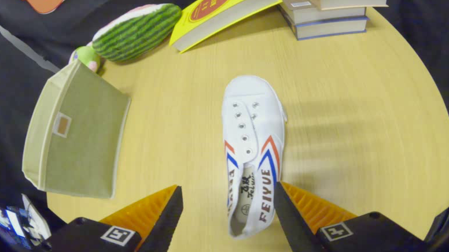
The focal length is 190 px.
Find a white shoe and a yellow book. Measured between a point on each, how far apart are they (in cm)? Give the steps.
White shoe: pixel (251, 151), depth ≈ 21.0 cm
Yellow book: pixel (224, 9), depth ≈ 31.4 cm
Gap across the image ≈ 28.6 cm
Depth gap = 31.4 - 21.0 = 10.4 cm
Distance = √(gap across the image² + depth gap²) = √(28.6² + 10.4²) = 30.4 cm
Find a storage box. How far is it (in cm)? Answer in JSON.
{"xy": [77, 139], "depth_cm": 25.7}
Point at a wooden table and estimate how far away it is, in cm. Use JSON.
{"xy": [369, 133], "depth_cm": 20.9}
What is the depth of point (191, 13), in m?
0.42
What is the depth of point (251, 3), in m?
0.29
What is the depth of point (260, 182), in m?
0.19
